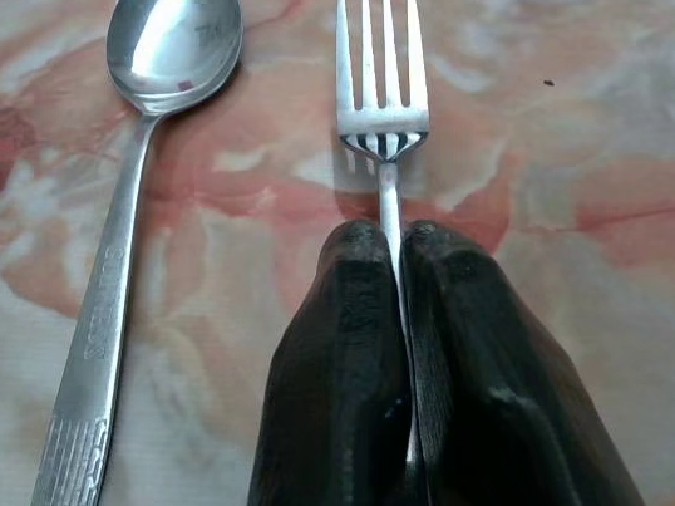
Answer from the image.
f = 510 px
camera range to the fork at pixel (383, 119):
14.2 centimeters
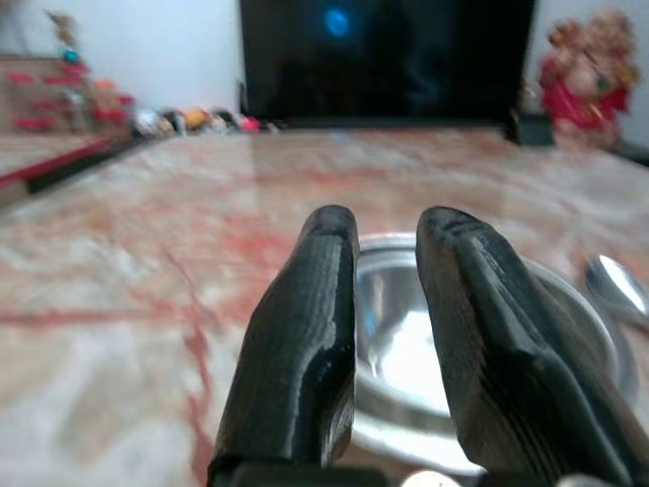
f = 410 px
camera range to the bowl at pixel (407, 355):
21.9 centimeters
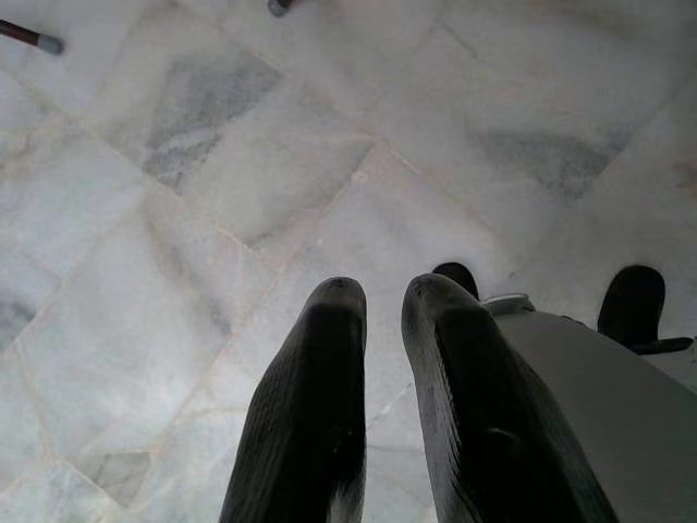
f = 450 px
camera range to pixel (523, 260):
64.1 centimeters
